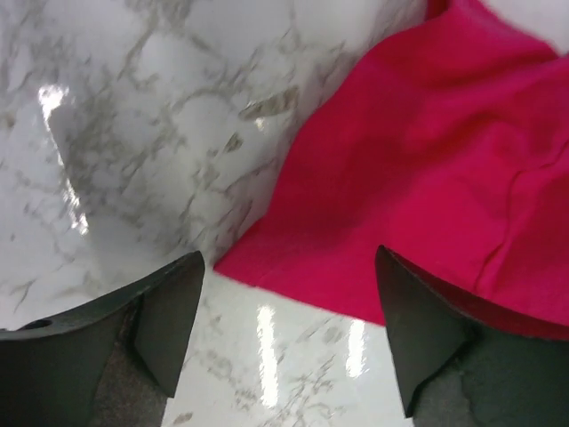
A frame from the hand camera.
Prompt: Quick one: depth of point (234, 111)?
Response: 0.135m

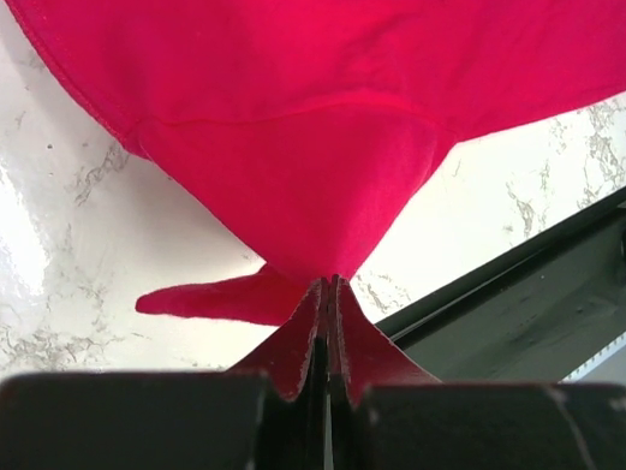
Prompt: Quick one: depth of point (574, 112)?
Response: 0.369m

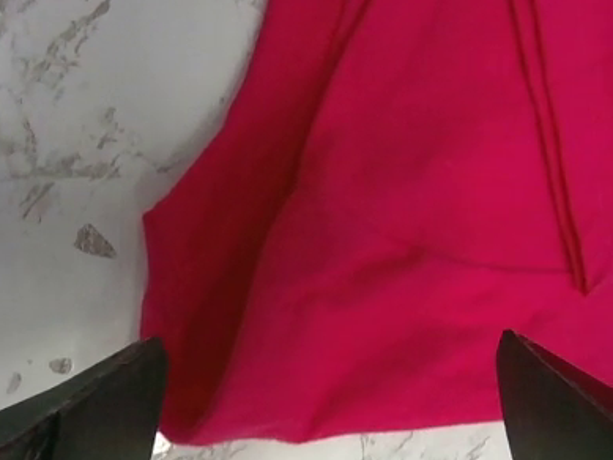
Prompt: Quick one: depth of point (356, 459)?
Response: 0.214m

